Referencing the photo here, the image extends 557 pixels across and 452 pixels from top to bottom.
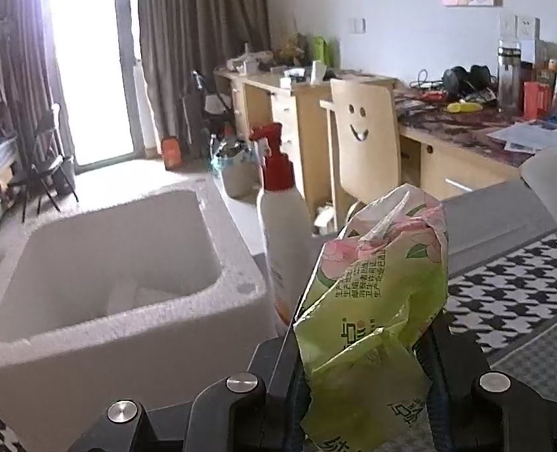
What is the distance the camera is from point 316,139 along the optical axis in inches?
71.93

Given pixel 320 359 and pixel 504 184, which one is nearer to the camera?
pixel 320 359

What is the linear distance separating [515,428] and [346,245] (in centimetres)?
7.4

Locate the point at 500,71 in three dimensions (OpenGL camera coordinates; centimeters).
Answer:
(66.0, 47.2, -102.5)

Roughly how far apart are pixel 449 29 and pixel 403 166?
2.568 feet

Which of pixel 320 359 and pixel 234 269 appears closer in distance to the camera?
pixel 320 359

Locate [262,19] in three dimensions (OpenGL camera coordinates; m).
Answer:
(-0.214, 1.856, -3.340)

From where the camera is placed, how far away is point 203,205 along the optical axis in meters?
0.279

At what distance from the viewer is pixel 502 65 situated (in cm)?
101.0

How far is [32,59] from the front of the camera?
108.23 inches

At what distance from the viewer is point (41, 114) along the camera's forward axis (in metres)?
2.974

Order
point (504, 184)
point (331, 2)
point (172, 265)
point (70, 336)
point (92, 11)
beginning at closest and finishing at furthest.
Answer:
point (70, 336), point (172, 265), point (504, 184), point (331, 2), point (92, 11)

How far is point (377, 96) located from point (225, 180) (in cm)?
163.2

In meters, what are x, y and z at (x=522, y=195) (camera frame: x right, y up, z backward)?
(0.390, 0.046, -0.564)

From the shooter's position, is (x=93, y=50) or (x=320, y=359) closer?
(x=320, y=359)

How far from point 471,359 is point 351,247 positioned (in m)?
0.049

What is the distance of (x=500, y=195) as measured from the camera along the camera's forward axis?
57.9cm

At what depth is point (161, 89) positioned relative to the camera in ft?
10.875

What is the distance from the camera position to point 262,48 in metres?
3.438

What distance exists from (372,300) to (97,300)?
275mm

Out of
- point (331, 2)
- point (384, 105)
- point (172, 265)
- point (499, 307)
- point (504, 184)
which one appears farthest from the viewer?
point (331, 2)

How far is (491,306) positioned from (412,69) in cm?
164.0

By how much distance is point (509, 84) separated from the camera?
103.4 cm
